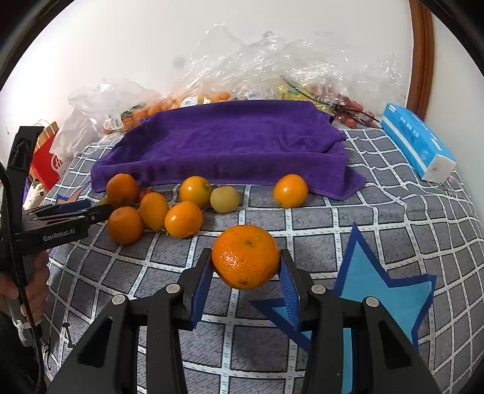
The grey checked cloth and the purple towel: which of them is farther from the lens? the purple towel
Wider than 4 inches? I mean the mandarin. no
